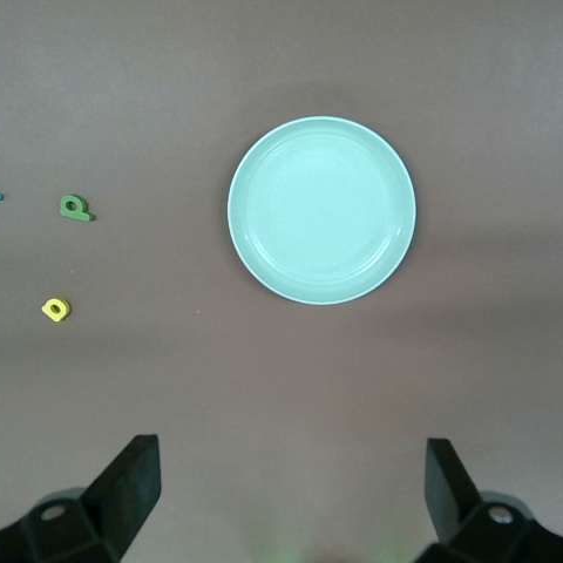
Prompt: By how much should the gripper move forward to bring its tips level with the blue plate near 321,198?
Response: Around 346 millimeters forward.

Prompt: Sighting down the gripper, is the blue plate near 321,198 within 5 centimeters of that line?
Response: No

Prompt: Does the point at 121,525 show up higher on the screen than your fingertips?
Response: No.

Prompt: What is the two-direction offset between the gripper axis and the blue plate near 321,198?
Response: It's 9 millimeters right and 112 millimeters up in the gripper's frame.

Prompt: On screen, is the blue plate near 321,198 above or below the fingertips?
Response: The blue plate near 321,198 appears above the fingertips in the image.

